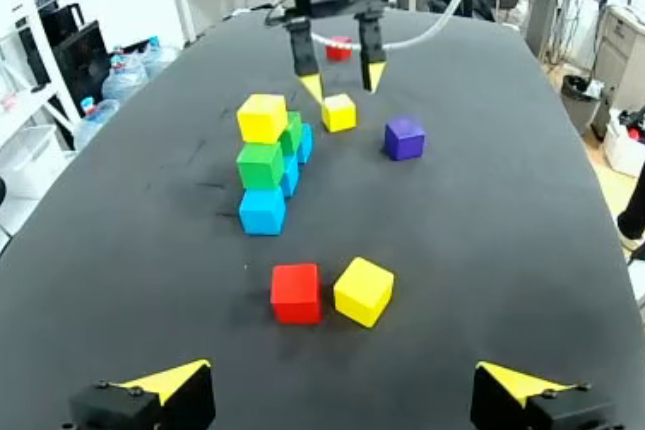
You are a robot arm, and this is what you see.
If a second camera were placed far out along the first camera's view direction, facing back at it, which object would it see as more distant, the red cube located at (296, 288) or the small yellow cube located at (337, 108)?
The red cube
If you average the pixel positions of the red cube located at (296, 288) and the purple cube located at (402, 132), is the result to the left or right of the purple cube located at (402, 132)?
Left
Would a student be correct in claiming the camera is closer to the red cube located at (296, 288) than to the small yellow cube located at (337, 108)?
Yes
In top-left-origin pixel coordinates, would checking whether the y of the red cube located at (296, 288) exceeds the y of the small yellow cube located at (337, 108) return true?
Yes
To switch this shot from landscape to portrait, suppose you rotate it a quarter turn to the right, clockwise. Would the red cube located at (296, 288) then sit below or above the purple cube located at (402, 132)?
Above
